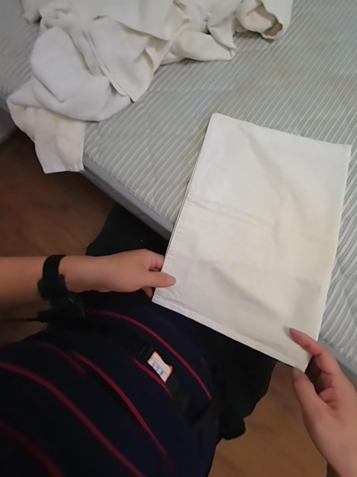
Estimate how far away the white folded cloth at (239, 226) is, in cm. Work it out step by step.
Endpoints: (290, 133), (230, 337)
True size ≈ 39.6 cm
Size in pixels = √((290 − 230)² + (337 − 133)²) = 213 px
Focal length ≈ 230 px
Depth = focal length × true size ÷ size in pixels = 230 × 39.6 ÷ 213 = 42.8 cm
